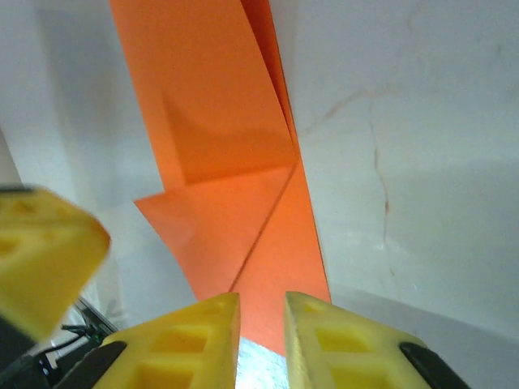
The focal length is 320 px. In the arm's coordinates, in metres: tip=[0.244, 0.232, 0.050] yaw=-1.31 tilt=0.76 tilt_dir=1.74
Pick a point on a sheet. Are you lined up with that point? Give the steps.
Sheet: at (219, 121)
Spot straight below the gripper: (332, 254)
Offset right in the picture ~ -0.061 m
Offset up in the picture ~ 0.042 m
Picture right, in the arm's axes = (cos(yaw), sin(yaw)) = (cos(-1.31), sin(-1.31)) = (0.258, -0.966)
Picture up, in the arm's axes = (-sin(yaw), cos(yaw)) = (0.966, 0.258)
Move = offset right * picture right + offset up * picture up = -0.061 * (0.258, -0.966) + 0.042 * (0.966, 0.258) = (0.025, 0.070) m
Goal = tip + move = (0.244, 0.232) + (0.025, 0.070) = (0.269, 0.302) m
Length of the move = sqrt(0.025**2 + 0.070**2) = 0.074 m
Lined up (within 0.02 m)? 0.074 >= 0.02, so no
